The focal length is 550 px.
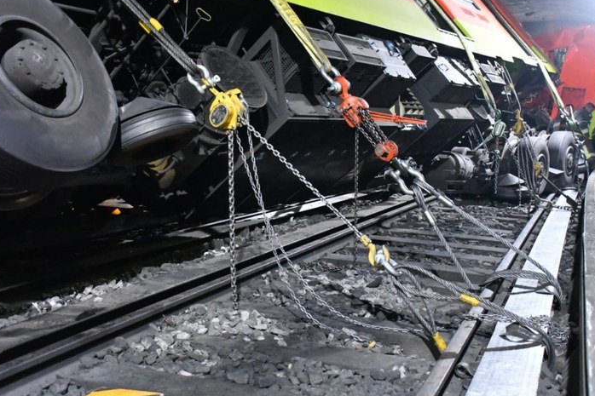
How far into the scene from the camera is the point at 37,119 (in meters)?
2.43

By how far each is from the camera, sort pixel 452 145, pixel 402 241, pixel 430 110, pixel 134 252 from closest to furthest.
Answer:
1. pixel 134 252
2. pixel 402 241
3. pixel 430 110
4. pixel 452 145

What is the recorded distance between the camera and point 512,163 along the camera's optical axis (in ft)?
27.7

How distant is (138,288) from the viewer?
3.11 metres

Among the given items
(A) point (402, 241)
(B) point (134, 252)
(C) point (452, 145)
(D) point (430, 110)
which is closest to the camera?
(B) point (134, 252)

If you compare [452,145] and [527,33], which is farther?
[527,33]

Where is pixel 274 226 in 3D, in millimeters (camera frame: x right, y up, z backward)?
(-225, -278, -5269)

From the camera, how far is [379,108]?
5814 millimetres

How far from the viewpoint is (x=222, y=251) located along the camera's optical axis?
4.24 m

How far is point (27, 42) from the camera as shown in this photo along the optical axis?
2495 mm

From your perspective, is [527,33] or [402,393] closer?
[402,393]

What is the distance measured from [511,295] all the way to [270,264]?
1.56 metres

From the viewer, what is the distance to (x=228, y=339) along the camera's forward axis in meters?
2.64

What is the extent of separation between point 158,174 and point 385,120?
6.90 feet

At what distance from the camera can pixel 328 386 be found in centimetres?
216

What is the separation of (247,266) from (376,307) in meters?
1.04

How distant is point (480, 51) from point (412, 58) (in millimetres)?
2670

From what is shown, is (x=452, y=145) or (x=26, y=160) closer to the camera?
(x=26, y=160)

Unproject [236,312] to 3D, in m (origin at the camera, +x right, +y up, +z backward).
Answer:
(-0.33, -0.62, -2.95)

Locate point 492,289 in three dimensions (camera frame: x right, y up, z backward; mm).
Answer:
(1242, -581, -3476)

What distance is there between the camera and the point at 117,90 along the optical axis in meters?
3.91

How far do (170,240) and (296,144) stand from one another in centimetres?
141

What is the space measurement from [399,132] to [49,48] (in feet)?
14.5
